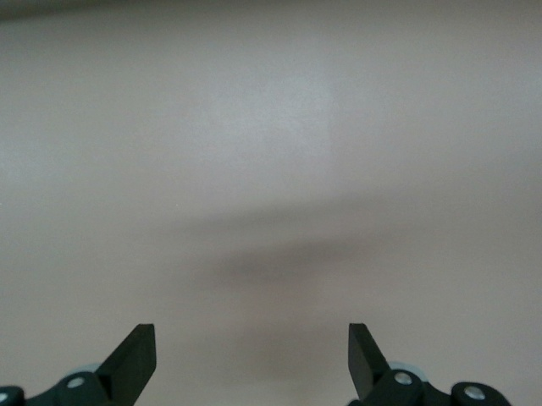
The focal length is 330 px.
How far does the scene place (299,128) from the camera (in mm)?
527

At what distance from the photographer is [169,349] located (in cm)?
58.9

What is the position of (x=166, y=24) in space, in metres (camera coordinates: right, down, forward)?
(-0.168, -0.286, 0.509)

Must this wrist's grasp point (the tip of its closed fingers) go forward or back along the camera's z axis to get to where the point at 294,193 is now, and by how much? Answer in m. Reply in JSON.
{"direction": "forward", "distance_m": 0.379}

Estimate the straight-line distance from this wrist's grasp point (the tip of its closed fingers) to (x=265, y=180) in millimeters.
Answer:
391

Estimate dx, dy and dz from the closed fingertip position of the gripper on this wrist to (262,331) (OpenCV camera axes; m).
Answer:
(-0.009, 0.159, 0.416)

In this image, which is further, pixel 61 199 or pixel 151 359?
pixel 61 199

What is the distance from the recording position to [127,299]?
1.890 feet

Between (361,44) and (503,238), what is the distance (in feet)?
1.306

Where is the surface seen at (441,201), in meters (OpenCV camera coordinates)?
(0.278, -0.008, 0.540)

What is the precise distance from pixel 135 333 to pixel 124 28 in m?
0.530

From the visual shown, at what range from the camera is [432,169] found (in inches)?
20.97

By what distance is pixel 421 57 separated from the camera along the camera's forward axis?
50.7 cm

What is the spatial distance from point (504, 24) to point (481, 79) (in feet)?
0.276

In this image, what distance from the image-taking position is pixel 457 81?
0.511 m

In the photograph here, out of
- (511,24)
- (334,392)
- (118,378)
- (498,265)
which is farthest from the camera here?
(334,392)

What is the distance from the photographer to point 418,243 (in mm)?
551

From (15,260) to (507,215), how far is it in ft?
2.773

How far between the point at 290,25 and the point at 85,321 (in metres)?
0.613

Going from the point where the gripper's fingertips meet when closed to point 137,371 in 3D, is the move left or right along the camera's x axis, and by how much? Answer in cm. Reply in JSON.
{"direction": "left", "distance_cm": 4.5}

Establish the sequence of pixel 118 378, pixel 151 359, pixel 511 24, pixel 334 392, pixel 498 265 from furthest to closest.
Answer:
pixel 334 392, pixel 498 265, pixel 511 24, pixel 151 359, pixel 118 378

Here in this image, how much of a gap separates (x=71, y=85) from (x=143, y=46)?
5.26 inches

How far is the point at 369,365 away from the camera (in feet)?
0.380

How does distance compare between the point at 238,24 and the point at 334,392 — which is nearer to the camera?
the point at 238,24

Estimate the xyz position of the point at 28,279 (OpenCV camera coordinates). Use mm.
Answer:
(-433, 129, 574)

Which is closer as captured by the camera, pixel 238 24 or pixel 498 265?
pixel 238 24

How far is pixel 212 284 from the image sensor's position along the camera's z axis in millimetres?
570
